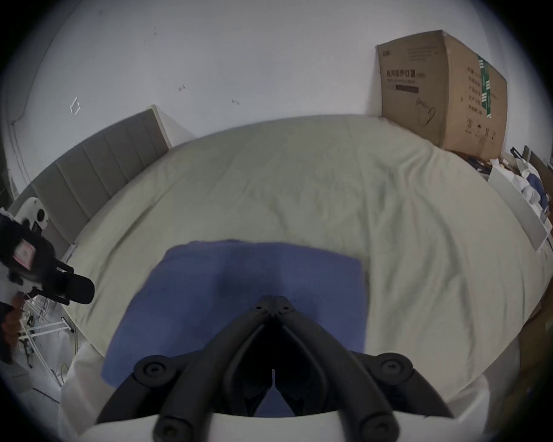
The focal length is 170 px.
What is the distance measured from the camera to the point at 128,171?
0.71m

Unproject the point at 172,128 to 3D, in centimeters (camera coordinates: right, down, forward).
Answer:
(-75.7, -68.6, 100.2)

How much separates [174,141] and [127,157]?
45.4cm

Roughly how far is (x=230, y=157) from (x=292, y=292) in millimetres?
454

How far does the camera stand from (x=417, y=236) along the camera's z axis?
0.18 m

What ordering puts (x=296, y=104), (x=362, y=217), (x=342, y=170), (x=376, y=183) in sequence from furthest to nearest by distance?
1. (x=296, y=104)
2. (x=342, y=170)
3. (x=376, y=183)
4. (x=362, y=217)

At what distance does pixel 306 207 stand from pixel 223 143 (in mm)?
589

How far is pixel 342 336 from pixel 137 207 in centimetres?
54.2

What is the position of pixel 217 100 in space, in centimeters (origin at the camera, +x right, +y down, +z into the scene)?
(-36.7, -77.3, 89.0)

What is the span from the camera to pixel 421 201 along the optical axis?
0.729ft

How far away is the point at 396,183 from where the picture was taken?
26.4 centimetres

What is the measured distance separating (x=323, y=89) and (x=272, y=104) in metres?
0.33

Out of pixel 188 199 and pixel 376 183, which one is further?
pixel 188 199

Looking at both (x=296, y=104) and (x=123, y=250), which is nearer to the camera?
(x=123, y=250)

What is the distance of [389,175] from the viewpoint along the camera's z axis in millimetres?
290

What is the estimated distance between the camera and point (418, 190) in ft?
0.80

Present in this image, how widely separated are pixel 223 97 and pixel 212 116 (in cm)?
14.9

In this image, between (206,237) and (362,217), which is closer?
(362,217)

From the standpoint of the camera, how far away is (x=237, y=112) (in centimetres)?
94.7

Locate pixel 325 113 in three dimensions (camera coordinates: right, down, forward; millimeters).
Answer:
(309, -669, 915)

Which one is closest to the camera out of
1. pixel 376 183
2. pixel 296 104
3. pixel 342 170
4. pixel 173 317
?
pixel 173 317

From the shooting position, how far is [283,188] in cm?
30.6

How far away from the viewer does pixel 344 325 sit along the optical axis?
0.13 m
